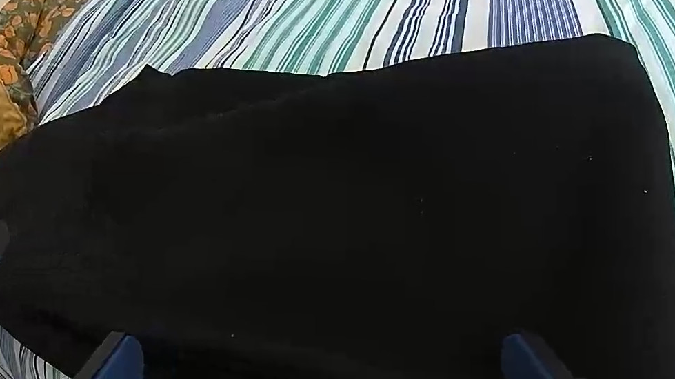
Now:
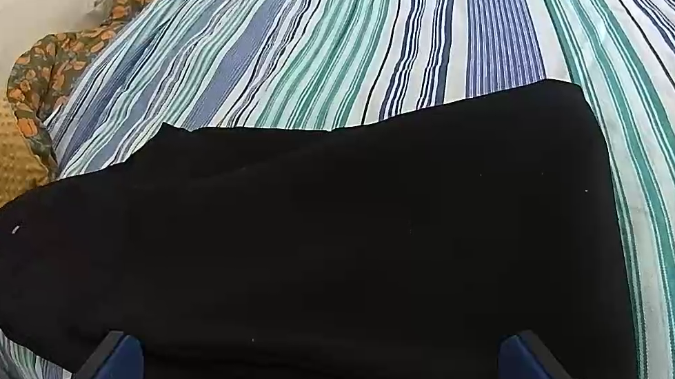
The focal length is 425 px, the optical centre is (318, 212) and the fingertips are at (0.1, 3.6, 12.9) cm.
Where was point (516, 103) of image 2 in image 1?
[556, 56]
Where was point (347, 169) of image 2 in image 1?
[353, 124]
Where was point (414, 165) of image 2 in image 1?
[429, 117]
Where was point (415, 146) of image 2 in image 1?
[431, 94]
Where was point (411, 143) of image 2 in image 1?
[426, 90]
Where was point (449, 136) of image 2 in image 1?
[475, 85]
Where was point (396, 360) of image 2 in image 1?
out of view
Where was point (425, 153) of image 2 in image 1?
[446, 109]
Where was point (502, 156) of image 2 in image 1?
[543, 116]
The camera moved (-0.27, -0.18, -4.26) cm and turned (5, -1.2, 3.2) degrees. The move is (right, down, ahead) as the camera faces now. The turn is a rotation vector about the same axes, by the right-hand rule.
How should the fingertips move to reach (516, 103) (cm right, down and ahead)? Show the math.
Match in image 1: (556, 56)
Lens distortion: too large to triangulate
Depth ≈ 17.5 cm
Right of the camera ≈ 9.0 cm
Down from the camera ≈ -5.0 cm
Offset = (right, down, depth) - fingertips = (9.0, -5.0, 17.5) - (0.1, 3.6, 12.9) = (8.9, -8.6, 4.6) cm
Between the fingers? no
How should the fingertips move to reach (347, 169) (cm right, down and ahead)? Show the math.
Match in image 1: (353, 124)
Lens distortion: too large to triangulate
Depth ≈ 19.6 cm
Right of the camera = (x - centre x) × depth / focal length = (347 - 318) × 19.6 / 425 = 1.3 cm
Down from the camera = (y - centre y) × depth / focal length = (169 - 212) × 19.6 / 425 = -2.0 cm
Offset = (right, down, depth) - fingertips = (1.3, -2.0, 19.6) - (0.1, 3.6, 12.9) = (1.2, -5.6, 6.7) cm
Between the fingers? no
